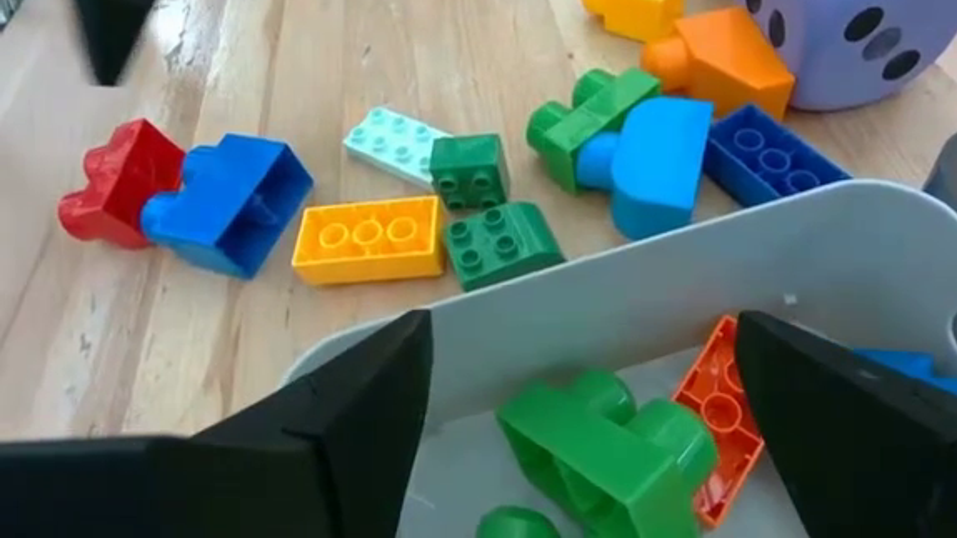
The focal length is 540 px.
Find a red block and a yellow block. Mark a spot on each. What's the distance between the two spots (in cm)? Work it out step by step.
Red block: at (130, 165), depth ≈ 27.4 cm
Yellow block: at (364, 240), depth ≈ 24.7 cm
Difference across the image ≈ 13.5 cm
Depth difference = 27.4 - 24.7 = 2.7 cm
Distance = sqrt(difference across the image^2 + depth difference^2) = sqrt(13.5^2 + 2.7^2) = 13.8 cm
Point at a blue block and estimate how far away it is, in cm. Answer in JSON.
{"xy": [220, 220], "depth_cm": 24.3}
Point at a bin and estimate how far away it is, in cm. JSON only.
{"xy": [854, 257], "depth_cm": 17.4}
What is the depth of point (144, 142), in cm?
28.5
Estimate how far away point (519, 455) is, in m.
0.178
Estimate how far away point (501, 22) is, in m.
0.352
